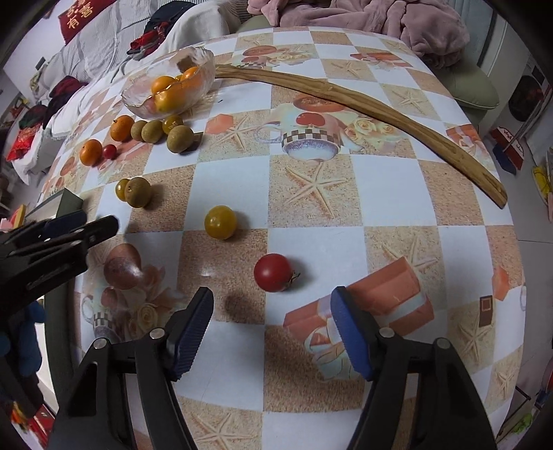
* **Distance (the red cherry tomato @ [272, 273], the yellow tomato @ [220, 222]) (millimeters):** 47
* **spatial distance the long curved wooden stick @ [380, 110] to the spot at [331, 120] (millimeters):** 52
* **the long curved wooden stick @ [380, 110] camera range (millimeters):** 158
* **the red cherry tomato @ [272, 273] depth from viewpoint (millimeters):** 117
